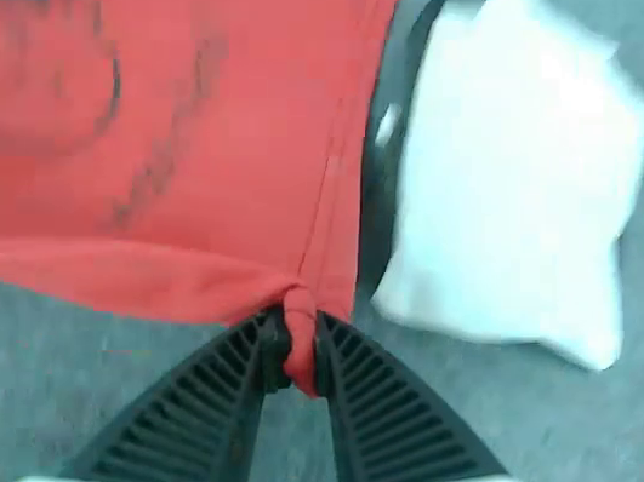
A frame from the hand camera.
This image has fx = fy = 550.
Query: Compute the norm of the vector from pixel (155,149) to pixel (34,132). (Unit: metres) Answer in a sentence.
Result: I get 0.049 meters.
Query: Distance from camera: which is greater, pixel (63,120) or pixel (444,17)? Answer in a sentence.
Result: It would be pixel (444,17).
Query: How distant is pixel (444,17) from pixel (531,122), in metres? Tell me briefly.
Result: Around 0.069 meters.
Query: Estimate the distance that separates pixel (63,120) and pixel (66,53). (Unit: metres) Answer in a sentence.
Result: It comes to 0.032 meters.
Query: Where along the depth axis is pixel (531,122), counting from the camera, in metres? Answer in a sentence.
Result: The depth is 0.270 meters.
Query: what is distance of pixel (326,92) to the camera
(Unit: metres) Tell me briefly.
Result: 0.264 meters from the camera.
